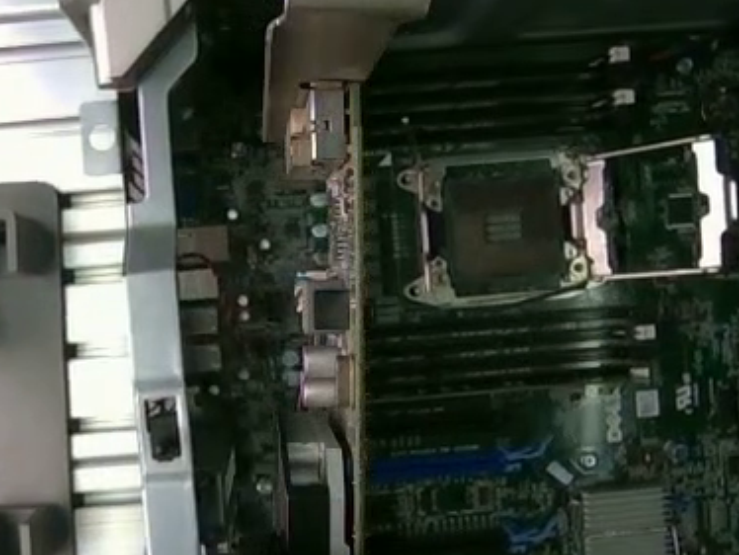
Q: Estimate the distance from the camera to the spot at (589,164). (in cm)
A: 40.1
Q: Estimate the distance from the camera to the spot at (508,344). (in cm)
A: 40.1
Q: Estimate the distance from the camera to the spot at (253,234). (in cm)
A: 38.8
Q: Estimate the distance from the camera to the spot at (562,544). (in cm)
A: 40.1
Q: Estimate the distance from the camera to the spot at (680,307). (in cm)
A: 41.3
